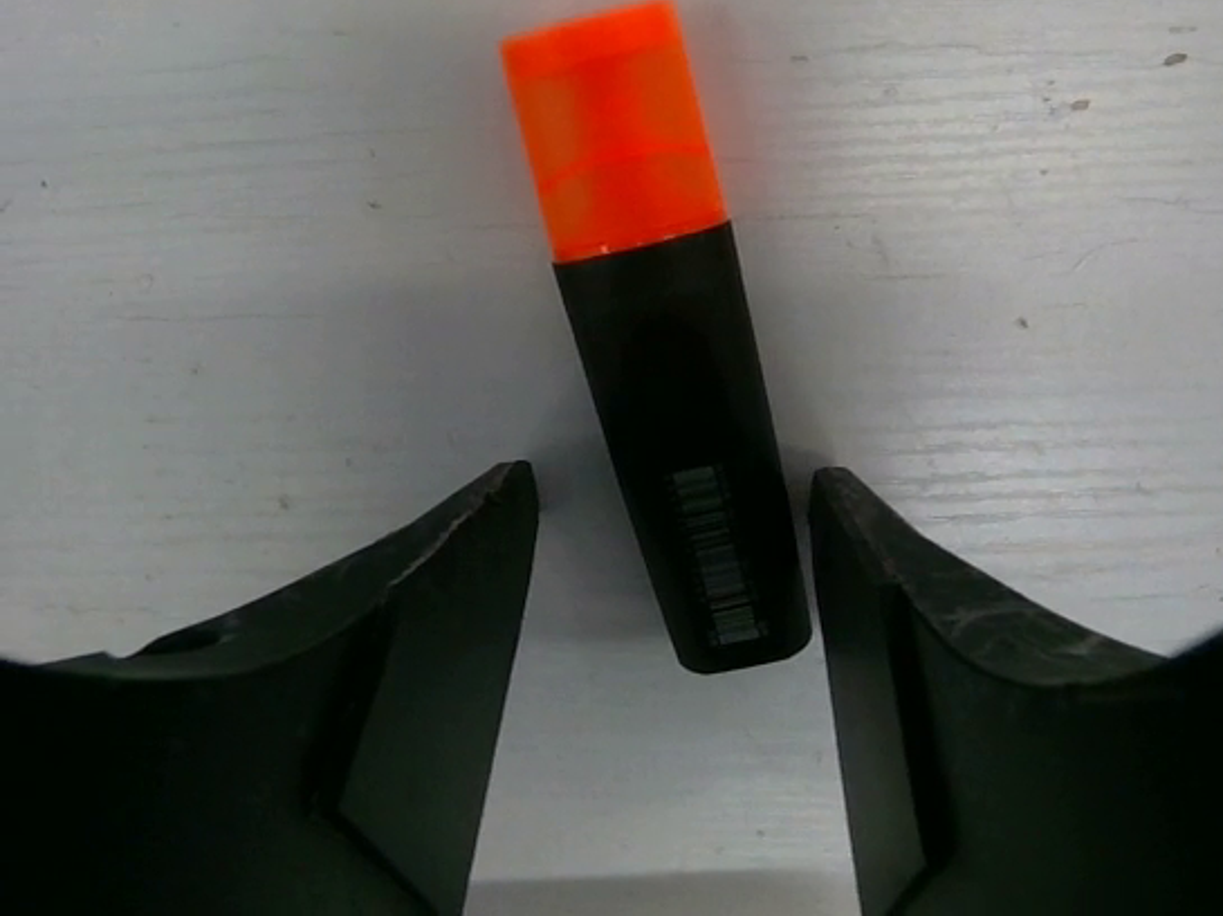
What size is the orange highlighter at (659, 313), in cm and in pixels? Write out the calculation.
True size ≈ 10.3 cm
Endpoints: (586, 19), (747, 666)
Size in the image = √((747 - 586)² + (666 - 19)²) = 667 px
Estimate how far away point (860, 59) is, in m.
0.13
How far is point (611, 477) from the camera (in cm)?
15.2
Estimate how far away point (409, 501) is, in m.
0.15
